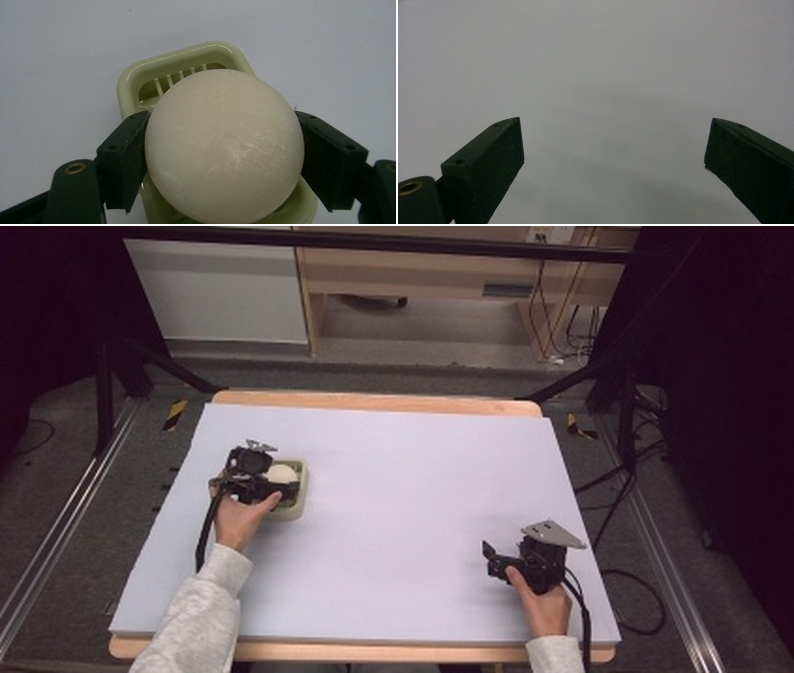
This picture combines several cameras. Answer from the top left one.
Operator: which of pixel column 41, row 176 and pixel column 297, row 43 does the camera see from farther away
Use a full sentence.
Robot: Depth comparison of pixel column 41, row 176 and pixel column 297, row 43: the farther is pixel column 297, row 43.
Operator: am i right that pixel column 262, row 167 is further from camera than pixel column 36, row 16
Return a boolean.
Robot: false
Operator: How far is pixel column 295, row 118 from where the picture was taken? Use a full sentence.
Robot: Seen from the camera, pixel column 295, row 118 lies at a depth of 82 mm.
